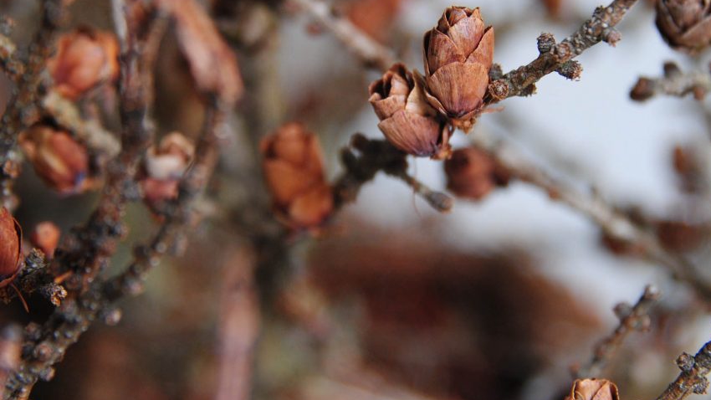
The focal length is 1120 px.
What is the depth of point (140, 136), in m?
0.151
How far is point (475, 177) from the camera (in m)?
0.191
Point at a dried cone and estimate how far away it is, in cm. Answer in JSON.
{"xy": [458, 64], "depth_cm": 14.2}
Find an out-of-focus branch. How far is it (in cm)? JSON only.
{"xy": [602, 217], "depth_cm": 19.9}
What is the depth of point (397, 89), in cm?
14.8
